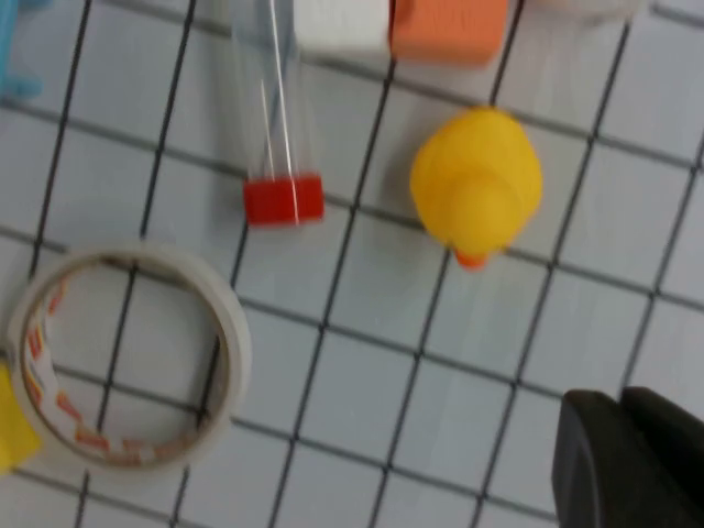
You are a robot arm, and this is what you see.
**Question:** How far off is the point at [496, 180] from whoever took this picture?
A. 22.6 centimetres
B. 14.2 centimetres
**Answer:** A.

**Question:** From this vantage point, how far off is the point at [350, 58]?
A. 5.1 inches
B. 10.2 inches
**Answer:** B.

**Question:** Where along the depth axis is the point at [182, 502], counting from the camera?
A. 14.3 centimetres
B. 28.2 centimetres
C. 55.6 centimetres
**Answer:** B.

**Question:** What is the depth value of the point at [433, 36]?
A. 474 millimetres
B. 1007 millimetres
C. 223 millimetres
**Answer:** C.

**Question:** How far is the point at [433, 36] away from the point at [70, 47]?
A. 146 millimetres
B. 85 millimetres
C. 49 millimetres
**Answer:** A.

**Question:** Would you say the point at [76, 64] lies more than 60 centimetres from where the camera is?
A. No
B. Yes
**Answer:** A.

